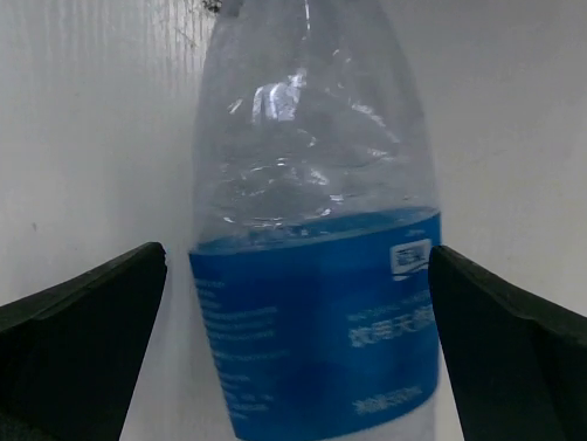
I want to know how far the spot at pixel (401,26) is from the camera. Round it.
approx. 17 cm
Quick one: depth of the bottle near (313,269)? Round it.
approx. 14 cm
Looking at this photo, would you say the spot at pixel (23,119) is nearer to the camera than the spot at pixel (372,135)?
yes
